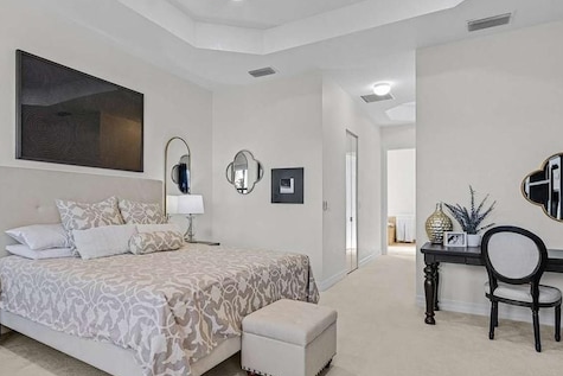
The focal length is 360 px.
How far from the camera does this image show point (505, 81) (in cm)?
389

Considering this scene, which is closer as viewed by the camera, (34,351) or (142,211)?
(34,351)

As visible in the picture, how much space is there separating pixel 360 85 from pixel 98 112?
3.62 m

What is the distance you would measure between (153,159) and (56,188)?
1368 millimetres

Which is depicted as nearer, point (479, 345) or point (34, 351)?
point (34, 351)

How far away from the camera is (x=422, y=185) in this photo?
4.21 meters

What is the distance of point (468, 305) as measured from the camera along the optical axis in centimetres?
392

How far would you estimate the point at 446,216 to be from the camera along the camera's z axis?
4.00m

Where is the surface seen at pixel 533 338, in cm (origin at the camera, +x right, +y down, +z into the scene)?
(212, 128, 321)

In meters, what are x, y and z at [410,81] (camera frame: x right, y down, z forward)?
(1.80, -1.50, 5.37)

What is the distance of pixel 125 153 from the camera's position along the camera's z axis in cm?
398

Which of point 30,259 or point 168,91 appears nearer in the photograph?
point 30,259

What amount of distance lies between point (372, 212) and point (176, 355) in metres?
6.18

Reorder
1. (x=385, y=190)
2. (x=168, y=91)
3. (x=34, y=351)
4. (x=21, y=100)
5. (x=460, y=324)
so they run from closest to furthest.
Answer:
(x=34, y=351) → (x=21, y=100) → (x=460, y=324) → (x=168, y=91) → (x=385, y=190)

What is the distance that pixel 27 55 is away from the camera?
304 centimetres

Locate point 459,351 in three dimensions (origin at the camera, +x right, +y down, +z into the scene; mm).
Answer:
(1359, 1270, 2867)

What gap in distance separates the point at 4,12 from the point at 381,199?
6947 millimetres

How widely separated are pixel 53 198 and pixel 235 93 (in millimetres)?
3058

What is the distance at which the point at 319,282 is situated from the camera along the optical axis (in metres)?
4.66

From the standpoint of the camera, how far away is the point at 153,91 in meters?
4.46

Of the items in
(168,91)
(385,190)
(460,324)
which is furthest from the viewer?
(385,190)

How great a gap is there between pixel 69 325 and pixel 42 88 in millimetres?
2269

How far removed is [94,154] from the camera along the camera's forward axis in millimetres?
3615
